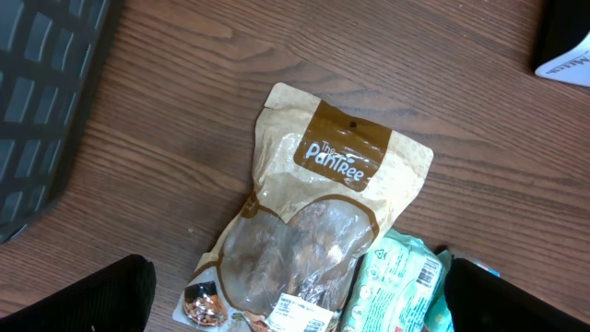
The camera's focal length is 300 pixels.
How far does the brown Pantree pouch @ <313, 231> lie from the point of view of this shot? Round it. 25 cm.
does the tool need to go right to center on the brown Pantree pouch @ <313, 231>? Yes.
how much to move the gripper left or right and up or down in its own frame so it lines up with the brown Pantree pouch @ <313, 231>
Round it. Right by 2 cm / down by 8 cm.
